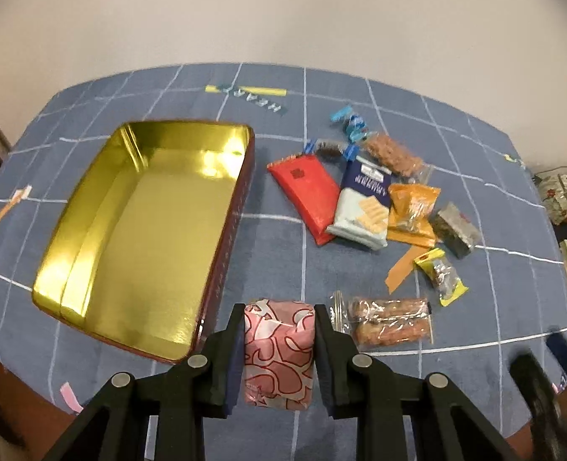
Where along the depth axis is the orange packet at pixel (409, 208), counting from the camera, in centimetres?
25.1 centimetres

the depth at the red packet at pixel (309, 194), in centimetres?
26.2 centimetres

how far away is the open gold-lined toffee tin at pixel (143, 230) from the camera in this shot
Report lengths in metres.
0.240 metres

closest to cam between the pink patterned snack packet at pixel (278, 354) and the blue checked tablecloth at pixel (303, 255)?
The pink patterned snack packet

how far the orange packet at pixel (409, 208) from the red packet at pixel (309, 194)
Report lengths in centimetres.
10.8 centimetres

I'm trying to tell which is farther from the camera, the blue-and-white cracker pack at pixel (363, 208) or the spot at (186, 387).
The blue-and-white cracker pack at pixel (363, 208)

